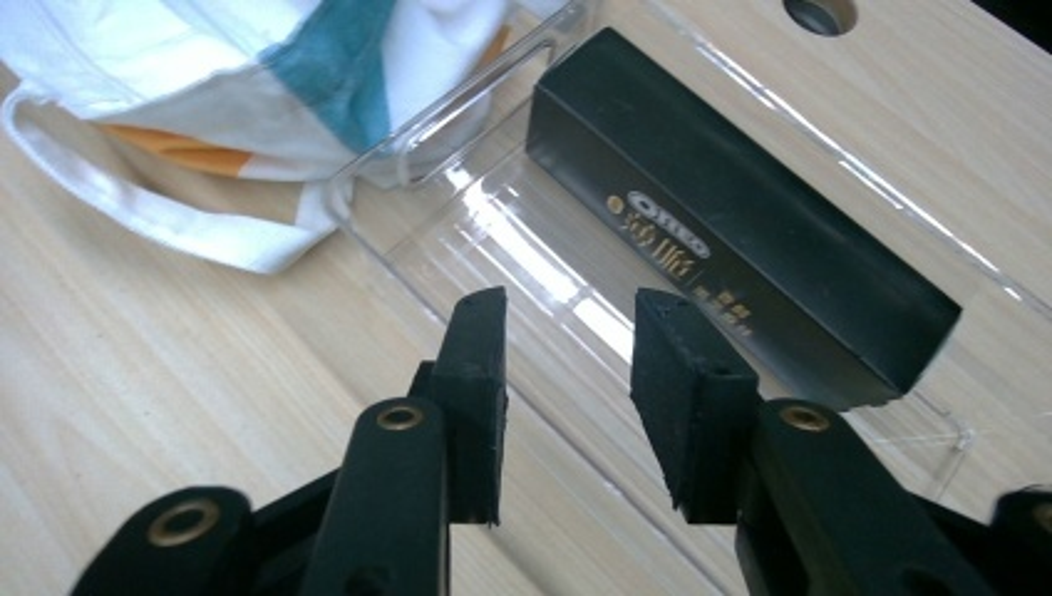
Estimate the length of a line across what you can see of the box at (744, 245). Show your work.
Actual span ≈ 18.2 cm
Edge pixels: (539, 81), (915, 382)
Span in pixels = √((915 - 539)² + (382 - 81)²) = 482 px
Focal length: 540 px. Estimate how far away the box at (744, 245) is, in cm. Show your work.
Depth = focal length × actual span / span in pixels = 540 × 18.2 / 482 = 20.4 cm
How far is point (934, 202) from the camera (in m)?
0.296
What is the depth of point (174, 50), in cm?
25.1
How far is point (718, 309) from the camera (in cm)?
24.1
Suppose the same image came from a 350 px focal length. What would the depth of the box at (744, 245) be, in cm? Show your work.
Depth = focal length × actual span / span in pixels = 350 × 18.2 / 482 = 13.2 cm
